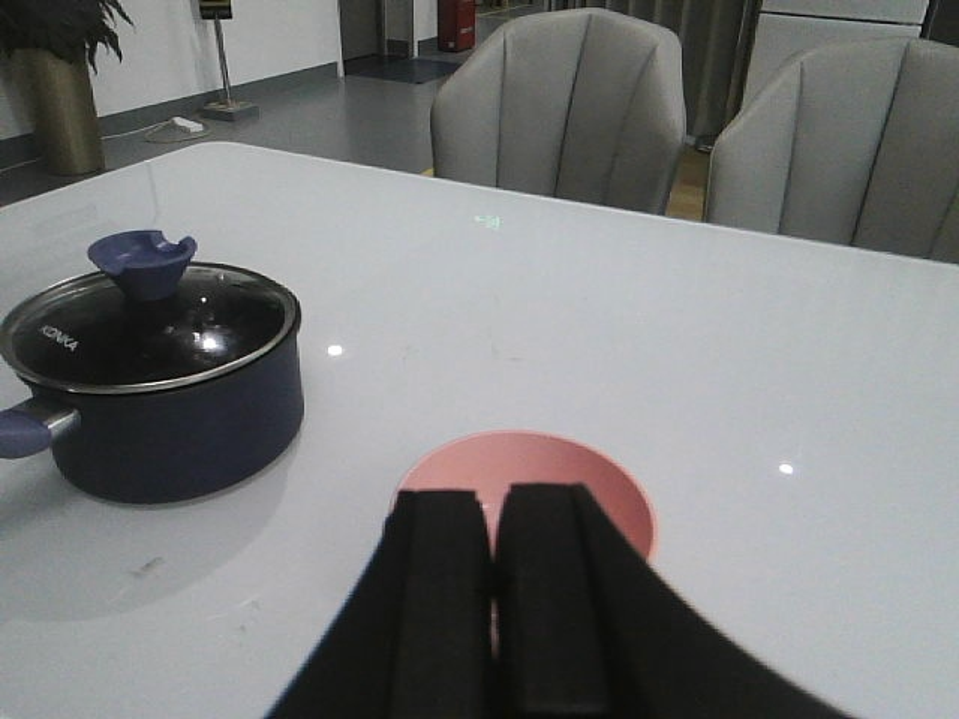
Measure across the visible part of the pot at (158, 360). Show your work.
Actual span ≈ 16.9 cm
Edges: (151, 231), (151, 502)
Apparent span = 502 - 231 = 271 px
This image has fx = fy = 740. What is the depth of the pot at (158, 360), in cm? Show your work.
Depth = focal length * actual span / apparent span = 740 * 16.9 / 271 = 46.1 cm
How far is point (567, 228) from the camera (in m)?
0.865
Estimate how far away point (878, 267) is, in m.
0.784
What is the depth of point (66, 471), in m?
0.456
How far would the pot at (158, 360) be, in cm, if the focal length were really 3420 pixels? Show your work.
Depth = focal length * actual span / apparent span = 3420 * 16.9 / 271 = 213.3 cm
